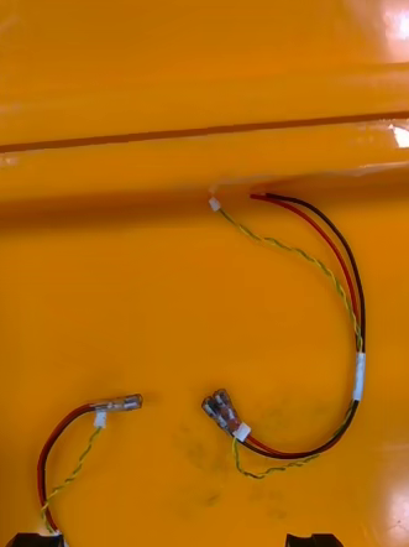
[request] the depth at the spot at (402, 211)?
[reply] ~23.6 cm
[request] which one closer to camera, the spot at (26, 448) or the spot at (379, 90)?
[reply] The spot at (379, 90)
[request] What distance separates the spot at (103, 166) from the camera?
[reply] ~16.3 cm
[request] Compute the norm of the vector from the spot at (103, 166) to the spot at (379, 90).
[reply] ~9.3 cm
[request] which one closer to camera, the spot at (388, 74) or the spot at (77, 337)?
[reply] The spot at (388, 74)
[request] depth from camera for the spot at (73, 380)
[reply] ~23.7 cm
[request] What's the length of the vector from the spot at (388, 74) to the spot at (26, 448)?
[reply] ~22.8 cm
